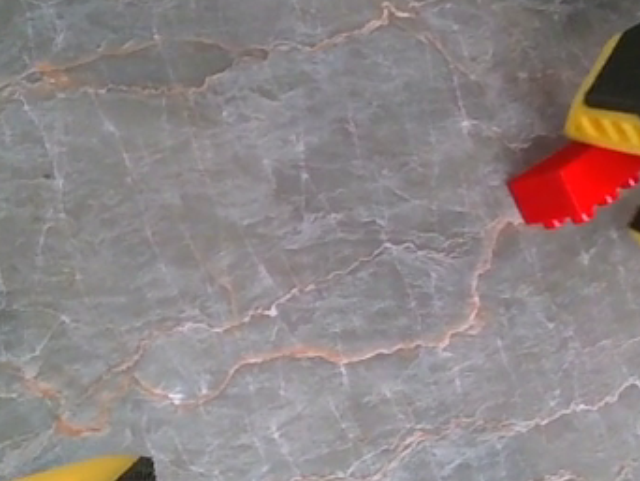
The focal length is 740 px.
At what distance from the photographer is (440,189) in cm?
27.7

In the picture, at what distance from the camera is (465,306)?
27.6cm

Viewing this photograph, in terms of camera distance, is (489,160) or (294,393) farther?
(489,160)

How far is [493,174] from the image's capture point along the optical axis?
0.29m

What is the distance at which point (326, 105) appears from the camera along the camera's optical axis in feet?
0.85

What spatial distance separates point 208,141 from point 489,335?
0.13 metres

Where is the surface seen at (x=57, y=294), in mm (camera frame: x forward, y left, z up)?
(218, 74, -15)

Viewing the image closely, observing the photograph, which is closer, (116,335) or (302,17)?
(116,335)

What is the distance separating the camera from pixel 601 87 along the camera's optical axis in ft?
0.79

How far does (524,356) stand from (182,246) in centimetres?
14.0

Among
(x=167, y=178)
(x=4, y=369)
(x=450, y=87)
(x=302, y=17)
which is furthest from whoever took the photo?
(x=450, y=87)

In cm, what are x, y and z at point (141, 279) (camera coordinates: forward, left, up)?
(22.8, 5.3, -1.2)

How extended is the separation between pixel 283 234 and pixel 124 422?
0.248 feet

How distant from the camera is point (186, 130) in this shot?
23.9cm

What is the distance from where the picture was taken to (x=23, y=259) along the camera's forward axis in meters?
0.21

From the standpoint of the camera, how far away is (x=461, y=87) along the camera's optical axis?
287mm

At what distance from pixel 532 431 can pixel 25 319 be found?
186mm

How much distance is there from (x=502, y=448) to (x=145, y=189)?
0.527 ft

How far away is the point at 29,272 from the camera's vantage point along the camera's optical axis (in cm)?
21.5

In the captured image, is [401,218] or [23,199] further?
[401,218]

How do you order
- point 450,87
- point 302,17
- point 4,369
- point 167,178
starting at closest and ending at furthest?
point 4,369, point 167,178, point 302,17, point 450,87

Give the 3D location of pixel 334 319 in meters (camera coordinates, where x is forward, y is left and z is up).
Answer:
(0.253, -0.005, -0.027)

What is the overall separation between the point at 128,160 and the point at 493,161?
0.461ft
